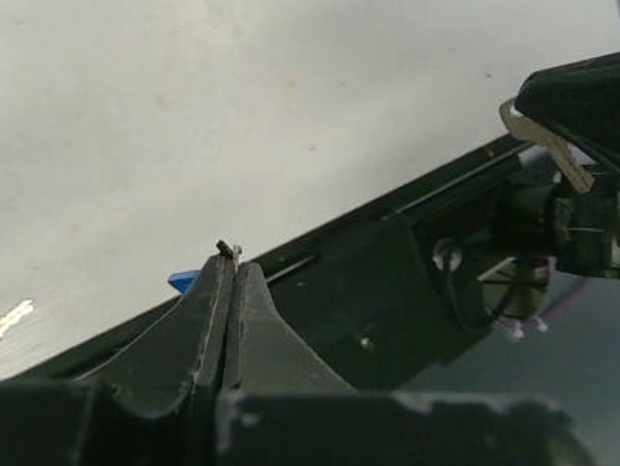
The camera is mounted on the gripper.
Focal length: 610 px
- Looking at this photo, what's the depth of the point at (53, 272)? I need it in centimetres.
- about 35.6 cm
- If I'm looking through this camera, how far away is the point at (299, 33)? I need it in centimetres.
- about 44.3 cm
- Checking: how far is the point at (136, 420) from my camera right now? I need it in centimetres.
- about 4.0 cm
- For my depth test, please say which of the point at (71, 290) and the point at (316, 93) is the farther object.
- the point at (316, 93)
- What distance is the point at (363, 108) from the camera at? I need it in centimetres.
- about 47.7 cm
